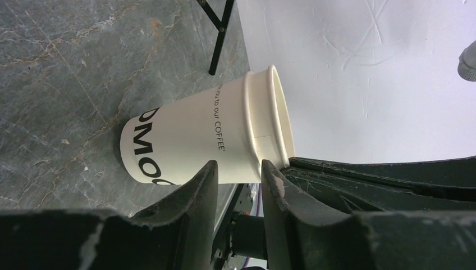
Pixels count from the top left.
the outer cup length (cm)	14.0
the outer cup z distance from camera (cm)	15.4
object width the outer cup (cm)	6.8
